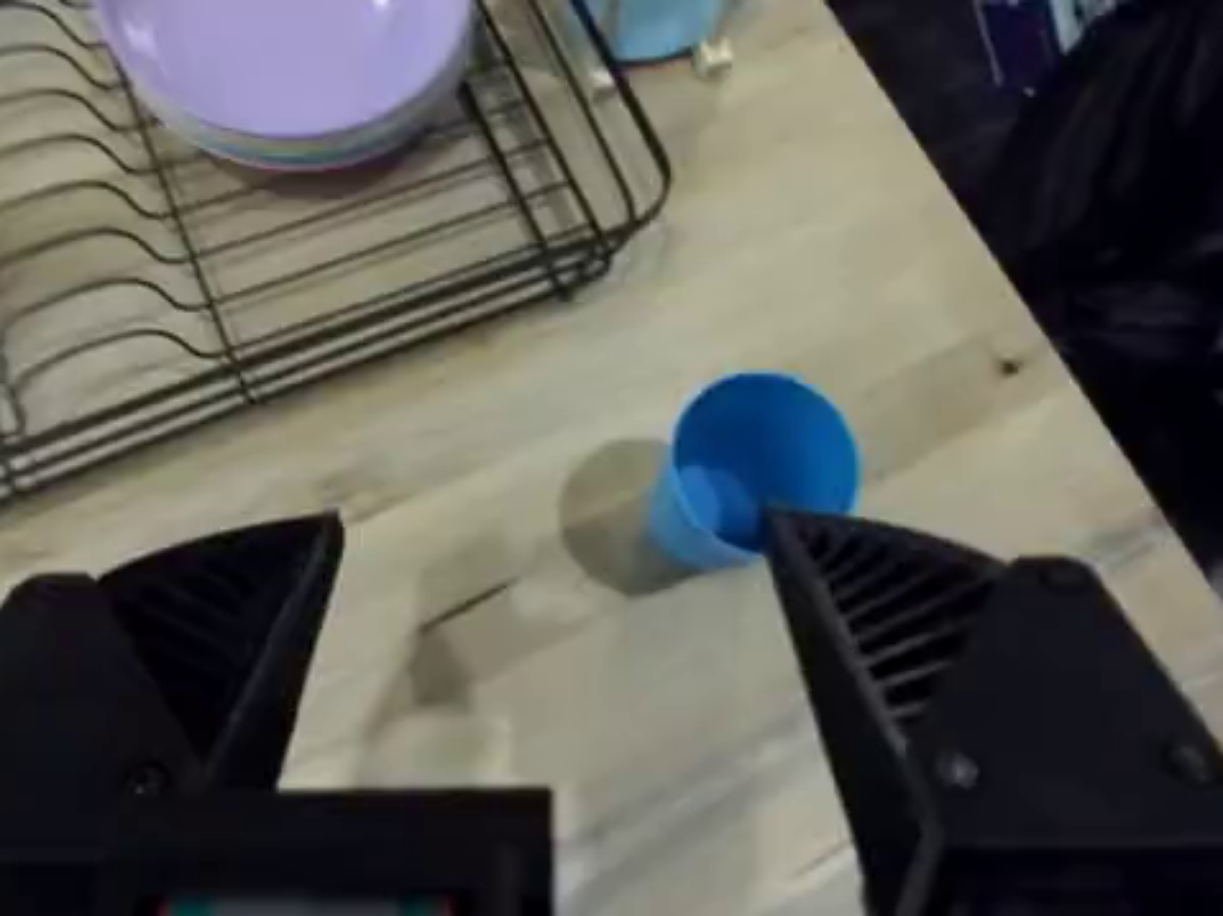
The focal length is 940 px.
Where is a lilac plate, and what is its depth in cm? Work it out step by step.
Position in the image: (285, 67)
Edge pixels: (124, 66), (443, 66)
Span in the image = 443 − 124 = 319 px
Real span ≈ 14.5 cm
Depth = focal length × real span / span in the image = 940 × 14.5 / 319 = 42.7 cm
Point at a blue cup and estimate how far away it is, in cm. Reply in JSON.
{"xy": [763, 451], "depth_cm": 42.0}
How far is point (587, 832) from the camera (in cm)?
41.6
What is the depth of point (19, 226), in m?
0.477
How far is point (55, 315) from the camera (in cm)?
46.4
